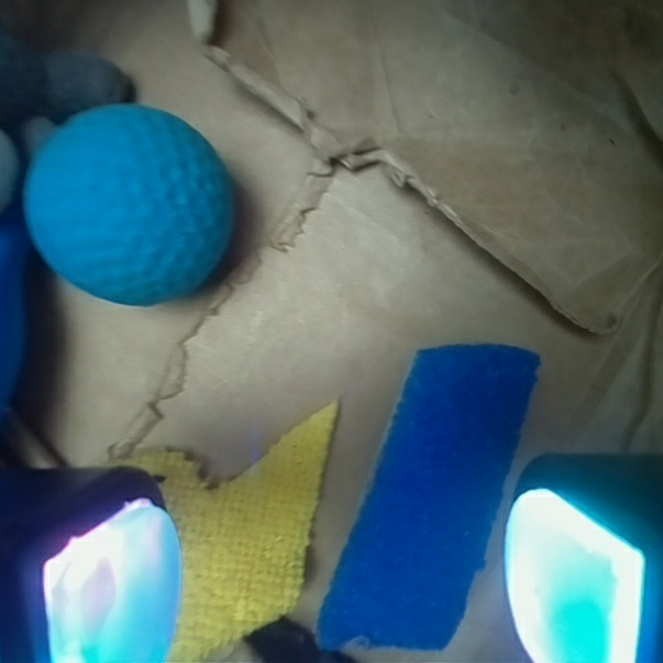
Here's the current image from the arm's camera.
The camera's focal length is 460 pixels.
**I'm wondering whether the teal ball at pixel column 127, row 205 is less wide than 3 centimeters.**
No.

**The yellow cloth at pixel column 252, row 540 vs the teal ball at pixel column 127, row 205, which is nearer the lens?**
teal ball

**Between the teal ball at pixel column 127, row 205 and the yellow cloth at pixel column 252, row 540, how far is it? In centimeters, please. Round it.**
8

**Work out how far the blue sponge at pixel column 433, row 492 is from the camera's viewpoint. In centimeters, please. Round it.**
9

